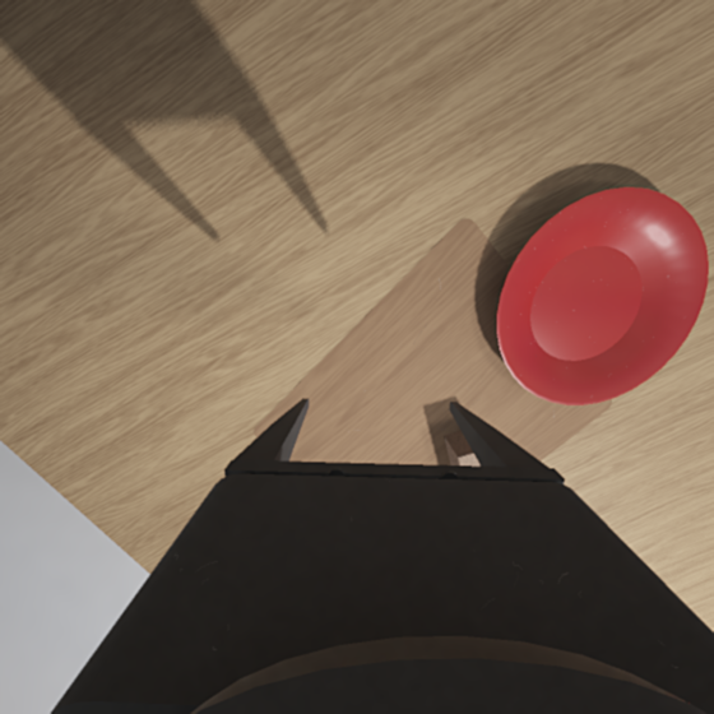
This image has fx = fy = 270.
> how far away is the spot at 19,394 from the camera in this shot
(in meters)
The camera is separated from the spot at 19,394 by 0.231 meters.
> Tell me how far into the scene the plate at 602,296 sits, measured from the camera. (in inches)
Relative to the camera, the plate at 602,296 sits at a depth of 9.0 inches.
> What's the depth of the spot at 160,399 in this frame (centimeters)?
The z-distance from the camera to the spot at 160,399 is 23.8 centimeters.
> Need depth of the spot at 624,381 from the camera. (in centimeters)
In this image, the depth of the spot at 624,381 is roughly 23.8 centimeters.
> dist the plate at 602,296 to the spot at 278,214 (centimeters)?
The segment joining the plate at 602,296 and the spot at 278,214 has a length of 27.4 centimeters.
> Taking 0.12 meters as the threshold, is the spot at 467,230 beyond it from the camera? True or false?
true
